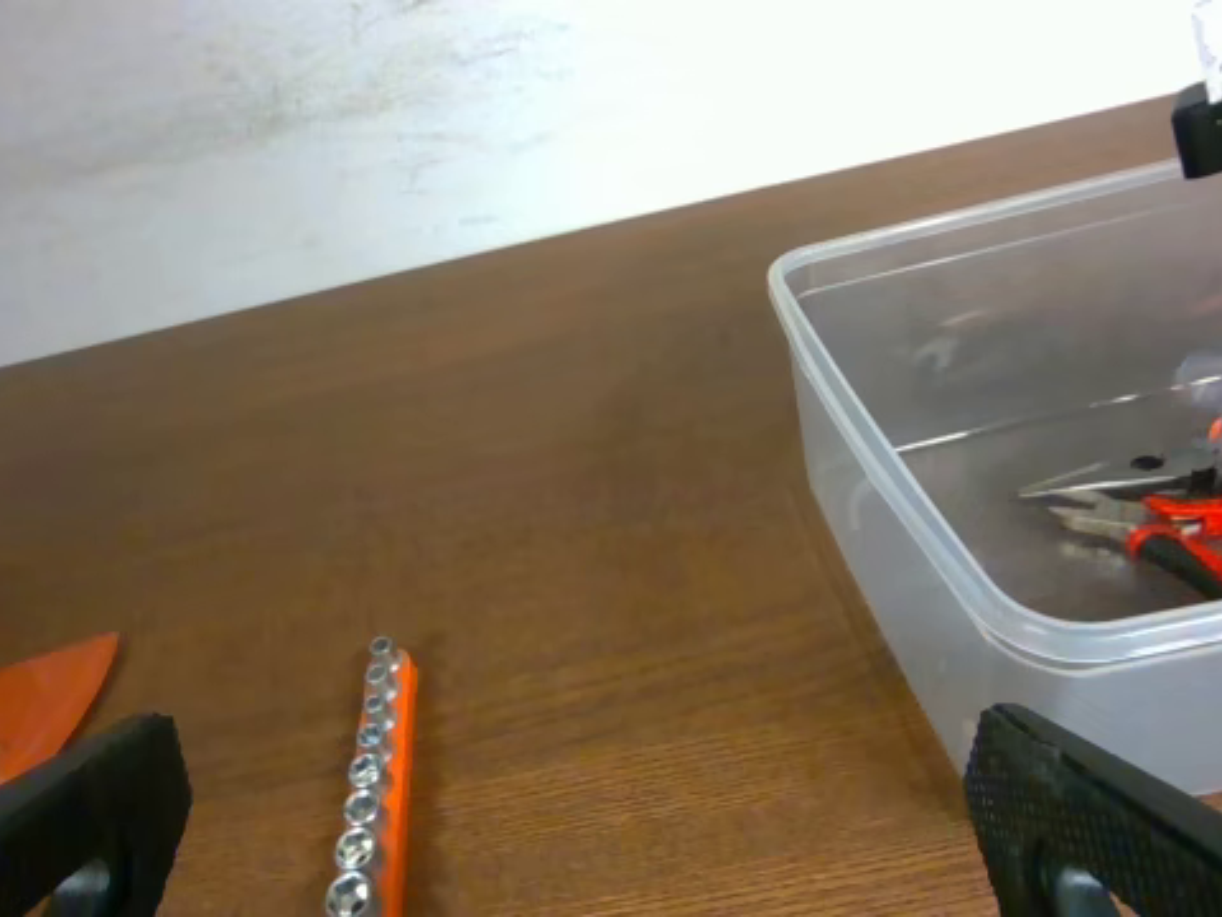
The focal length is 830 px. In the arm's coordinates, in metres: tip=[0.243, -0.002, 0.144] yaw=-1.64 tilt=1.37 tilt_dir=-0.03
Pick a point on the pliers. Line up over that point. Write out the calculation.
Pliers: pixel (1159, 526)
Going straight down, the gripper lands: below the image
Offset right in the image ≈ 0.173 m
Offset up in the image ≈ 0.153 m
Image right, in the arm's axes = (cos(yaw), sin(yaw)) = (cos(-1.64), sin(-1.64)) = (-0.069, -0.998)
Image up, in the arm's axes = (-sin(yaw), cos(yaw)) = (0.998, -0.069)
Move = offset right × image right + offset up × image up = 0.173 × (-0.069, -0.998) + 0.153 × (0.998, -0.069) = (0.141, -0.183) m
Target = tip + move = (0.243, -0.002) + (0.141, -0.183) = (0.384, -0.185) m
Distance to move = √(0.141² + (-0.183)²) = 0.231 m
Lined up to begin with (within 0.02 m)? 0.231 ≥ 0.02, so no
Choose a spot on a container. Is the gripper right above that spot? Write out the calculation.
Container: pixel (996, 327)
Going straight down, the gripper lands: below the image
Offset right in the image ≈ 0.144 m
Offset up in the image ≈ 0.228 m
Image right, in the arm's axes = (cos(yaw), sin(yaw)) = (cos(-1.64), sin(-1.64)) = (-0.069, -0.998)
Image up, in the arm's axes = (-sin(yaw), cos(yaw)) = (0.998, -0.069)
Move = offset right × image right + offset up × image up = 0.144 × (-0.069, -0.998) + 0.228 × (0.998, -0.069) = (0.218, -0.159) m
Target = tip + move = (0.243, -0.002) + (0.218, -0.159) = (0.461, -0.161) m
Distance to move = √(0.218² + (-0.159)²) = 0.270 m
Lined up (within 0.02 m)? 0.270 ≥ 0.02, so no
